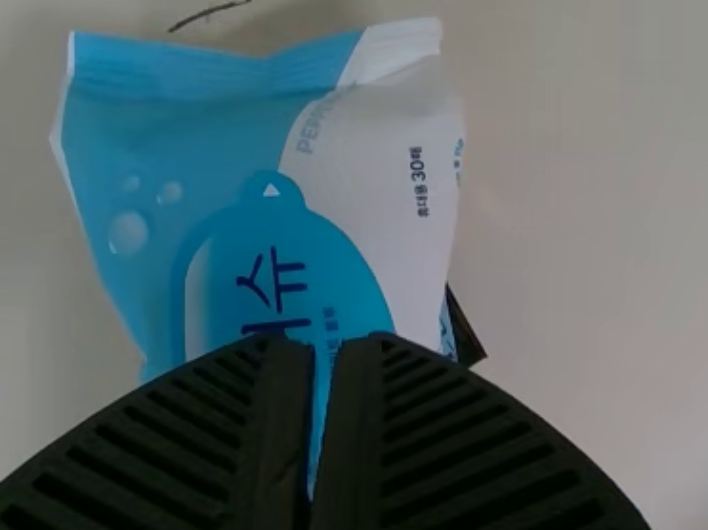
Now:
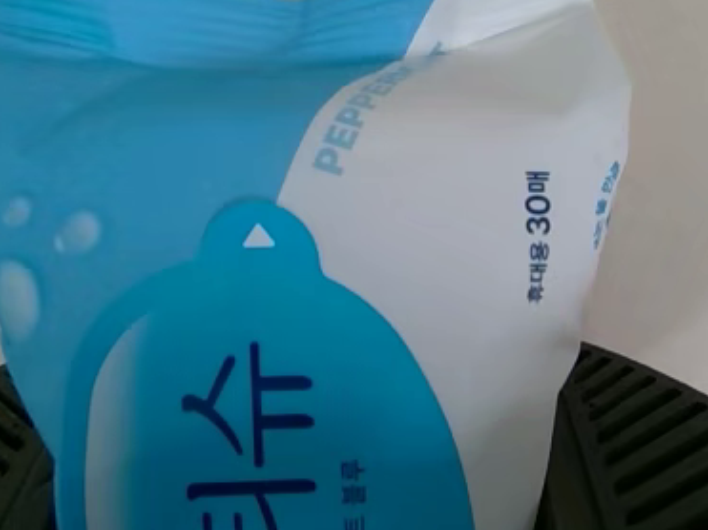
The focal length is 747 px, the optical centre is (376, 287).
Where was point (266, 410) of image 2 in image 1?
[281, 282]
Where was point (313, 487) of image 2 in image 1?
[309, 322]
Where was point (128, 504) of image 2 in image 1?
[205, 332]
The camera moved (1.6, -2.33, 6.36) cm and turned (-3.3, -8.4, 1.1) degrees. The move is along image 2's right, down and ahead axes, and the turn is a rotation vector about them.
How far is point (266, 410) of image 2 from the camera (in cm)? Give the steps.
In image 1: (281, 282)
Lens distortion: small
With the camera's turn undone = (281, 282) rotated by (3.3, 8.4, -1.1) degrees = (390, 240)
Parallax in y = 240 - 410 = -170 px
Pixels from centre = 240 - 287 = -47 px
Depth = (focal length * move down - pixels from centre * move ahead) / parallax = (747 * (-2.33) - (-47) * 6.36) / (-170) = (-1740.51 - (-298.92)) / (-170) = -1441.59 / (-170) = 8.5 cm
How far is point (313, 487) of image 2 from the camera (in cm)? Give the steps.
In image 1: (309, 322)
Lens distortion: small
With the camera's turn undone = (309, 322) rotated by (3.3, 8.4, -1.1) degrees = (419, 279)
Parallax in y = 279 - 487 = -208 px
Pixels from centre = 279 - 287 = -8 px
Depth = (focal length * move down - pixels from centre * move ahead) / parallax = (747 * (-2.33) - (-8) * 6.36) / (-208) = (-1740.51 - (-50.88)) / (-208) = -1689.63 / (-208) = 8.1 cm
